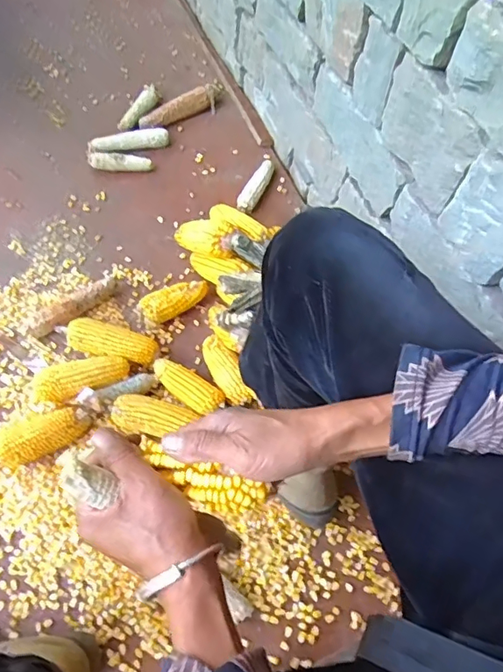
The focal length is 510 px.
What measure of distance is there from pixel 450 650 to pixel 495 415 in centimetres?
14.0

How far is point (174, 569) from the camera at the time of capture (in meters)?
0.316

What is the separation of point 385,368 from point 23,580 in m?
0.633

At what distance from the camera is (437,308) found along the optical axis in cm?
39.6

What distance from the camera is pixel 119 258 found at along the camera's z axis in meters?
0.999

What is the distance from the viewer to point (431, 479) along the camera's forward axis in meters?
0.382

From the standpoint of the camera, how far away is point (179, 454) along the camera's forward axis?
0.349 m

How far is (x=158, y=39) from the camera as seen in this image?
1282 mm

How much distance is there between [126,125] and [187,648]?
1.094 m

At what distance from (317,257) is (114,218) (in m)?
0.751

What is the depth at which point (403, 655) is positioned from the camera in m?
0.305

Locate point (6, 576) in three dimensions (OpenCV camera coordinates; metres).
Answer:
(-0.350, 0.344, 0.726)

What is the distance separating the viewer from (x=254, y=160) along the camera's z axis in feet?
3.745

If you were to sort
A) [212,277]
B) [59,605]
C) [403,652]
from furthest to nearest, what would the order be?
[212,277], [59,605], [403,652]

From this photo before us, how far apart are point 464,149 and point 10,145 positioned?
0.947 m

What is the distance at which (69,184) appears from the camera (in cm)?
107.3

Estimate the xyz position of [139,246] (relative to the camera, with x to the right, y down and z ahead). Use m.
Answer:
(-0.223, -0.177, 1.014)

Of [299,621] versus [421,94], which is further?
[299,621]

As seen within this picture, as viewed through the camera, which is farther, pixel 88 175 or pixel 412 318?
pixel 88 175

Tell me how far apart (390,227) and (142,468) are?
2.137 ft

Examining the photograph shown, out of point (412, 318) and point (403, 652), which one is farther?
point (412, 318)

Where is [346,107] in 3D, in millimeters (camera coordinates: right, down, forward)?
(156, -375, 835)

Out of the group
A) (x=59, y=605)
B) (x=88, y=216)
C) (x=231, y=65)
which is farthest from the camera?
(x=231, y=65)
